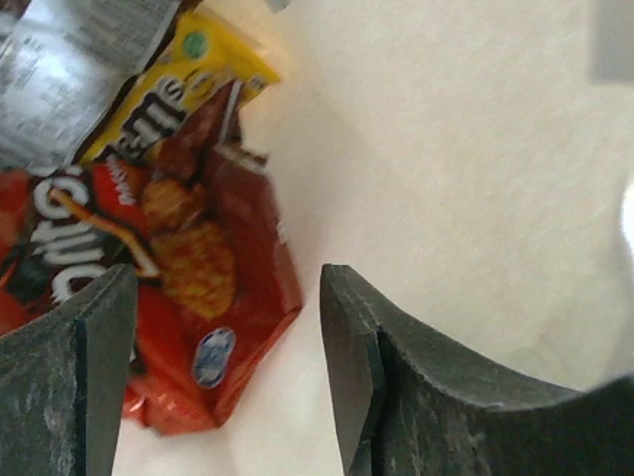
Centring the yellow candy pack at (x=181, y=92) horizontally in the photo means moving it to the right.
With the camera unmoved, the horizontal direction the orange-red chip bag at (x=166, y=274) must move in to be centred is right.
